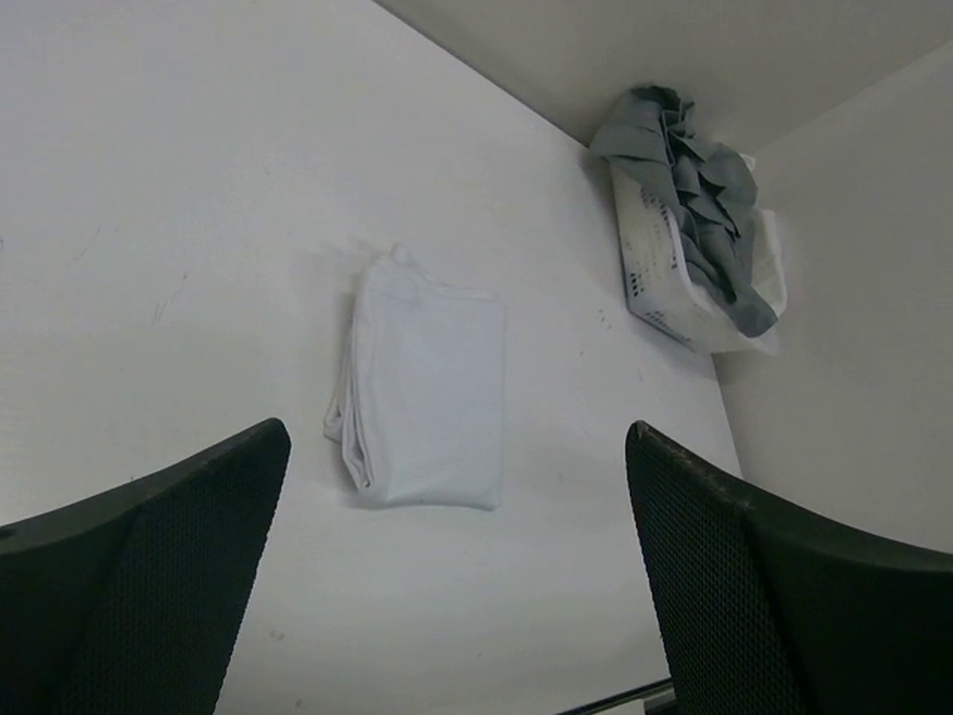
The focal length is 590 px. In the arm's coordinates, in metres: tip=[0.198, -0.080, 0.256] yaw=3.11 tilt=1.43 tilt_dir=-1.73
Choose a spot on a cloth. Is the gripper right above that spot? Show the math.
Cloth: pixel (414, 413)
Where the gripper would land: (152, 554)
Offset right in the picture: about 0.152 m
Offset up in the picture: about 0.123 m
Picture right, in the arm's axes = (cos(yaw), sin(yaw)) = (cos(3.11), sin(3.11)) = (-1.000, 0.032)
Picture up, in the arm's axes = (-sin(yaw), cos(yaw)) = (-0.032, -1.000)
Move = offset right * picture right + offset up * picture up = 0.152 * (-1.000, 0.032) + 0.123 * (-0.032, -1.000) = (-0.156, -0.118) m
New position = tip + move = (0.198, -0.080) + (-0.156, -0.118) = (0.042, -0.198) m
Length of the move = sqrt((-0.156)^2 + (-0.118)^2) = 0.196 m
Lined up (within 0.02 m)? 0.196 >= 0.02, so no
